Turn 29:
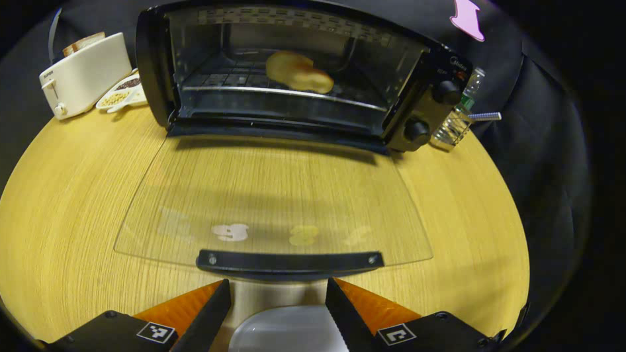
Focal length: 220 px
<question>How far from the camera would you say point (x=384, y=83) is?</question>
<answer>About 9.7 in</answer>
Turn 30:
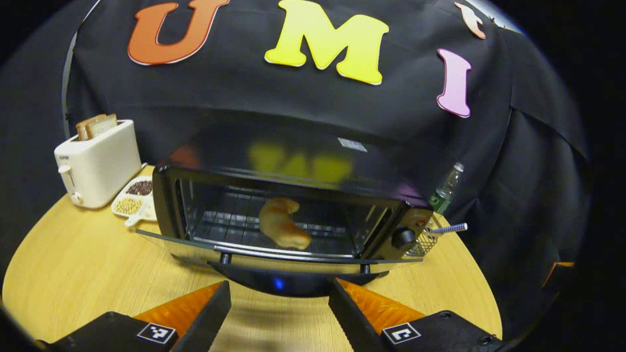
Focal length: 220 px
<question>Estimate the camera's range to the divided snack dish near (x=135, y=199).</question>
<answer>About 12.9 in</answer>
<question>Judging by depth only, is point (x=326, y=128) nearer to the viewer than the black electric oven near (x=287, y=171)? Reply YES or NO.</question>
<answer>NO</answer>
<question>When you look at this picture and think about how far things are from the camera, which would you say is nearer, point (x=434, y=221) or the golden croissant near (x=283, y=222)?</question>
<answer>The golden croissant near (x=283, y=222)</answer>
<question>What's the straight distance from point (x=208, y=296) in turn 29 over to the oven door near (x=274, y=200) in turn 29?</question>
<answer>About 4.6 in</answer>
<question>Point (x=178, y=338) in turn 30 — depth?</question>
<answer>About 2.0 in</answer>
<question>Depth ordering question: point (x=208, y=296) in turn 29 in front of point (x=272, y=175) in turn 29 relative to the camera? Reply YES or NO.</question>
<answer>YES</answer>
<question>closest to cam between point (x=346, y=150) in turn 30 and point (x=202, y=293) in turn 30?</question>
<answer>Point (x=202, y=293) in turn 30</answer>
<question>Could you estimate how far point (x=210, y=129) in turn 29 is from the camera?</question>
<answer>About 8.1 in</answer>
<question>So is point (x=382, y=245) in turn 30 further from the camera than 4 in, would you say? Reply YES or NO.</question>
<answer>YES</answer>
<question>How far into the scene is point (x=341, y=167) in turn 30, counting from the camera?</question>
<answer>About 11.0 in</answer>
